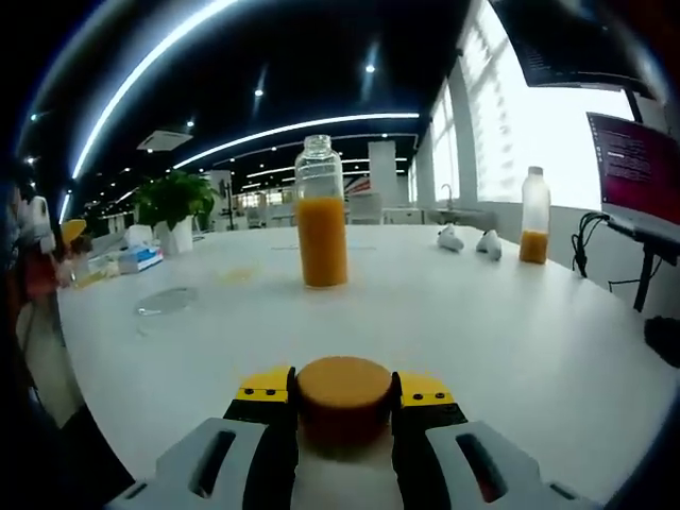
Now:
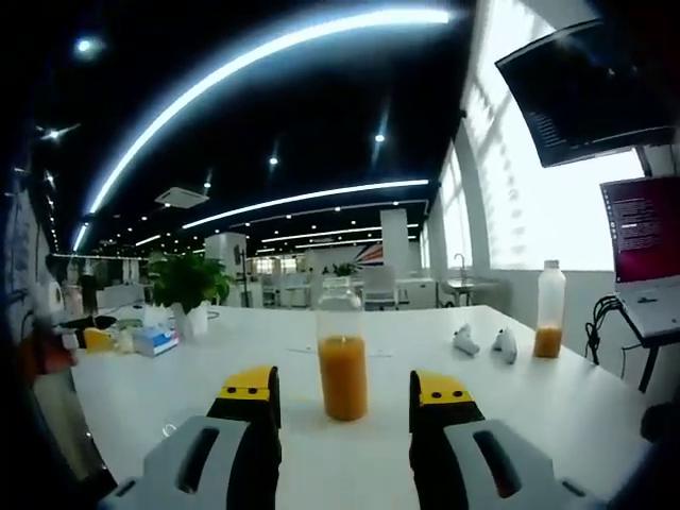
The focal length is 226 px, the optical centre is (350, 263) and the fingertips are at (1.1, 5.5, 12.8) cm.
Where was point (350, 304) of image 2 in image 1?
[328, 168]
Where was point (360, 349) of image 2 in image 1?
[338, 206]
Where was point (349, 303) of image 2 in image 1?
[327, 167]
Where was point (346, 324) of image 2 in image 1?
[324, 186]
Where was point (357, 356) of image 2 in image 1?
[335, 212]
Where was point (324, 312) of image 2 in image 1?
[302, 180]
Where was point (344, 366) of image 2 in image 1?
[321, 219]
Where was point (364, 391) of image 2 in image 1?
[345, 255]
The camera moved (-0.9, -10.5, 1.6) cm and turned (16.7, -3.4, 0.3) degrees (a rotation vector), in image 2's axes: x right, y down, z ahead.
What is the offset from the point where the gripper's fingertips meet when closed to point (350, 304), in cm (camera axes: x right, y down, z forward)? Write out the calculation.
In image 1: (328, 168)
Lens distortion: too large to triangulate
Depth by eye ≈ 28.0 cm
Right of the camera = (x − centre x) × depth ÷ focal length = (350 − 350) × 28.0 ÷ 226 = 0.0 cm
Down from the camera = (y − centre y) × depth ÷ focal length = (304 − 263) × 28.0 ÷ 226 = 5.1 cm
Offset = (right, down, depth) − fingertips = (0.0, 5.1, 28.0) − (1.1, 5.5, 12.8) = (-1.1, -0.4, 15.2) cm
Would closing now pinch that exact spot? no
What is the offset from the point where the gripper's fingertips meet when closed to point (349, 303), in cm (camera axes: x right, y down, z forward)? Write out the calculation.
In image 1: (327, 167)
Lens distortion: too large to triangulate
Depth by eye ≈ 28.0 cm
Right of the camera = (x − centre x) × depth ÷ focal length = (349 − 350) × 28.0 ÷ 226 = -0.1 cm
Down from the camera = (y − centre y) × depth ÷ focal length = (303 − 263) × 28.0 ÷ 226 = 5.0 cm
Offset = (right, down, depth) − fingertips = (-0.1, 5.0, 28.0) − (1.1, 5.5, 12.8) = (-1.2, -0.5, 15.2) cm
Would closing now pinch that exact spot? no
